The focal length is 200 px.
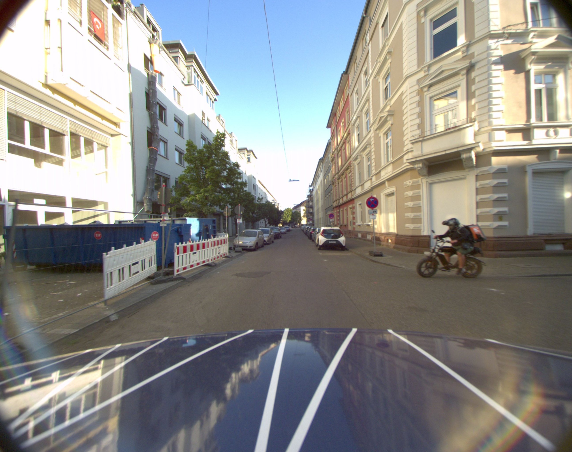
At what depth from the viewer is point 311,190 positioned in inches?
2925

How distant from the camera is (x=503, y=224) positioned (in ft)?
25.2

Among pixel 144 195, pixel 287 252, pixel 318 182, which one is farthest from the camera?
pixel 318 182

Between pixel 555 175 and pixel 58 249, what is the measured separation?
61.8 feet

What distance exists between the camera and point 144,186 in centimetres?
1442

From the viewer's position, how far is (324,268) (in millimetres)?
8035

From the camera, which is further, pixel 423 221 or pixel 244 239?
pixel 244 239

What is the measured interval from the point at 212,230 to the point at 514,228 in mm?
13995

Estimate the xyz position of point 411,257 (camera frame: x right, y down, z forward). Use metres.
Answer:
(5.76, 1.38, 9.34)

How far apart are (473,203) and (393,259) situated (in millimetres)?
3755

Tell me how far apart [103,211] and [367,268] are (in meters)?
15.9

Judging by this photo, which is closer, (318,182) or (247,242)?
(247,242)

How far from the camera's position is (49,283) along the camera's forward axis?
21.9ft

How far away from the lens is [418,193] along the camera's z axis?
373 inches

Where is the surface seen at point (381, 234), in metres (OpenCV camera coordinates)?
(6.28, 0.44, 13.41)

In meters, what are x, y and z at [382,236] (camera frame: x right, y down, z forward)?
(6.24, 0.56, 13.12)

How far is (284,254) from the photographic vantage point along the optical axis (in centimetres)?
1188

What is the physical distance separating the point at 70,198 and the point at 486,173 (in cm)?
1934

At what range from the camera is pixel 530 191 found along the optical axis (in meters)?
7.60

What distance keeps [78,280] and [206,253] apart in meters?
4.16

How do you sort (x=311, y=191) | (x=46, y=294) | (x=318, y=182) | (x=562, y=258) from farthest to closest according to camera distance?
(x=311, y=191), (x=318, y=182), (x=562, y=258), (x=46, y=294)

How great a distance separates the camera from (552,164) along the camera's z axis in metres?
7.57
